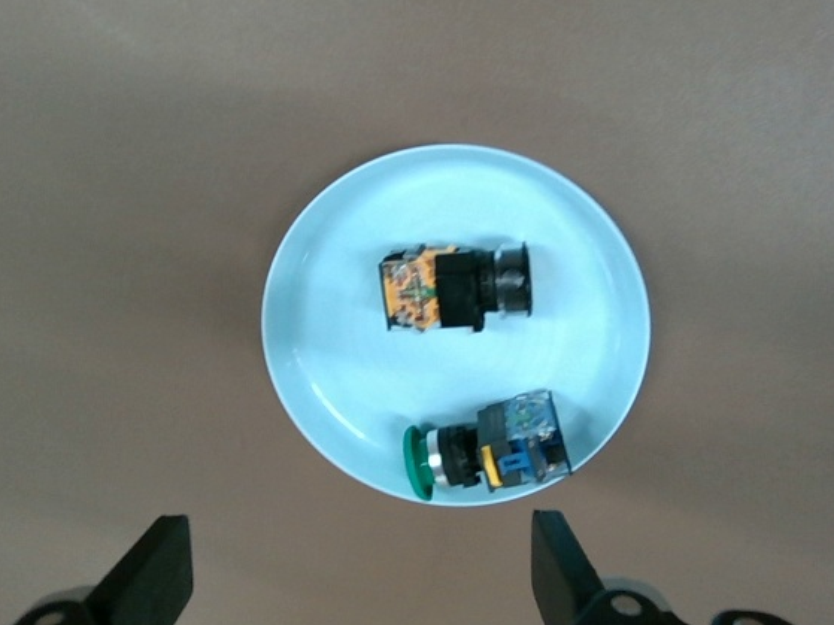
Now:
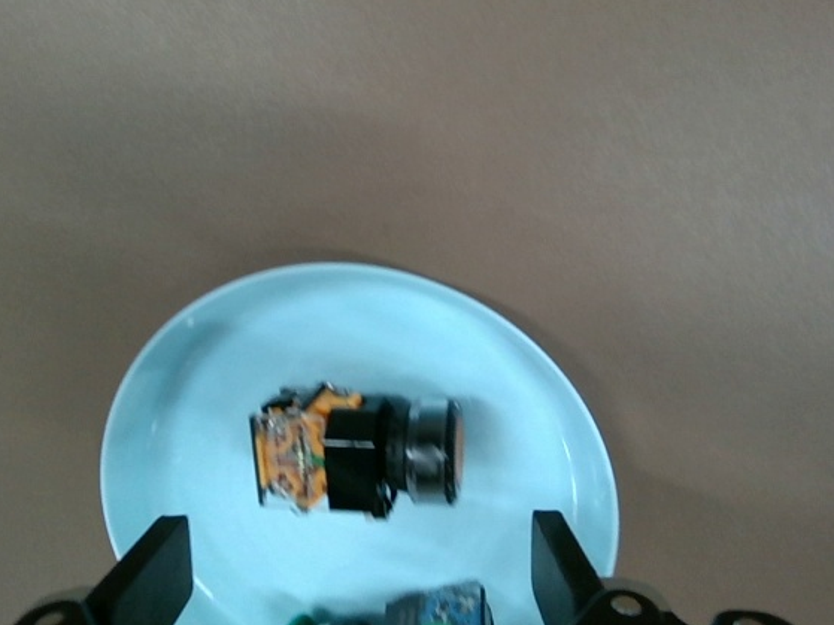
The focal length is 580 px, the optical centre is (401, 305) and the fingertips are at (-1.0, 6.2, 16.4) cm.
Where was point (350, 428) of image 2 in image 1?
[452, 265]
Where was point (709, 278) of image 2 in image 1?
[708, 137]
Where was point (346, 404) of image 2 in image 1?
[446, 252]
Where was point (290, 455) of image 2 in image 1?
[409, 290]
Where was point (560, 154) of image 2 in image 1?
[591, 51]
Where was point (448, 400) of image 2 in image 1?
[521, 242]
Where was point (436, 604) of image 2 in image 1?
[516, 405]
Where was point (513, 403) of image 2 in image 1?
[568, 246]
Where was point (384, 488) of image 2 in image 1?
[477, 310]
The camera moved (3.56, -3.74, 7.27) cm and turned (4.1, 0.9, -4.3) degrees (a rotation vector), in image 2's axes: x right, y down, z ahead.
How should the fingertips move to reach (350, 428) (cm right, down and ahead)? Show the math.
Match in image 1: (452, 265)
Lens distortion: small
With the camera's turn undone = (452, 265) rotated by (-4.1, -0.9, 4.3) degrees = (444, 310)
Disparity in y = 310 - 428 = -118 px
Pixels from centre = 310 - 305 = 5 px
Depth = (focal length * move down - pixels from centre * move ahead) / disparity = (580 * (-3.74) - 5 * 7.27) / (-118) = (-2169.2 - 36.35) / (-118) = -2205.55 / (-118) = 18.7 cm
Right of the camera = (x - centre x) * depth / focal length = (350 - 401) * 18.7 / 580 = -1.6 cm
Down from the camera = (y - centre y) * depth / focal length = (428 - 305) * 18.7 / 580 = 4.0 cm
From the fingertips = (right, down, depth) - fingertips = (-1.6, 4.0, 18.7) - (-1.0, 6.2, 16.4) = (-0.6, -2.2, 2.3) cm
Is that point where the fingertips would close? no
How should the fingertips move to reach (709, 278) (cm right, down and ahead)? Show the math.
Match in image 1: (708, 137)
Lens distortion: small
With the camera's turn undone = (708, 137) rotated by (-4.1, -0.9, 4.3) degrees = (701, 205)
Disparity in y = 205 - 278 = -73 px
Pixels from centre = 205 - 305 = -100 px
Depth = (focal length * move down - pixels from centre * move ahead) / disparity = (580 * (-3.74) - (-100) * 7.27) / (-73) = (-2169.2 - (-727)) / (-73) = -1442.2 / (-73) = 19.8 cm
Right of the camera = (x - centre x) * depth / focal length = (709 - 401) * 19.8 / 580 = 10.5 cm
Down from the camera = (y - centre y) * depth / focal length = (278 - 305) * 19.8 / 580 = -0.9 cm
From the fingertips = (right, down, depth) - fingertips = (10.5, -0.9, 19.8) - (-1.0, 6.2, 16.4) = (11.5, -7.1, 3.4) cm
Is that point where the fingertips would close? no
